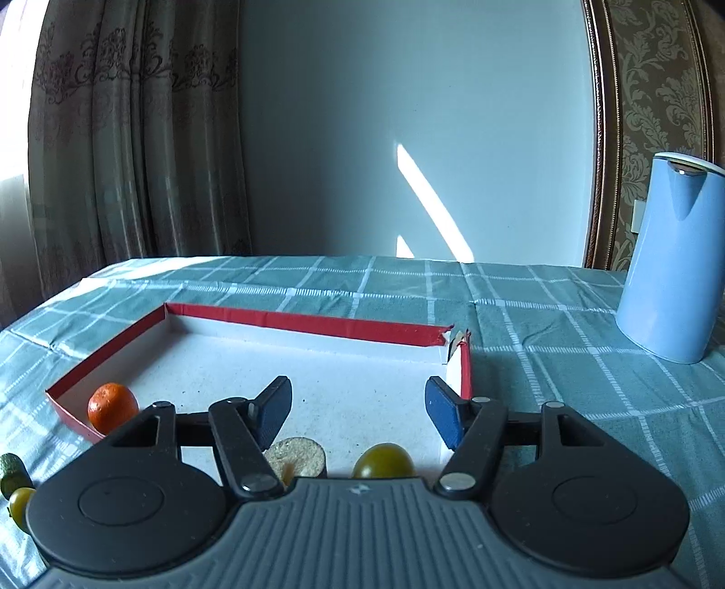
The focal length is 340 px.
The point at (296, 249) is how far from the camera? Use mm. Answer: 1277 mm.
i need the depth for the point at (326, 164)
Use mm. Answer: 1095 mm.
How far away from the viewer does the red box seen at (317, 323) sit? Use mm. Answer: 311 mm.
Quick one: depth of the point at (501, 416)? Use mm. Answer: 82 mm.
What's the camera's distance to the point at (462, 348)? Use mm. Answer: 265 mm.
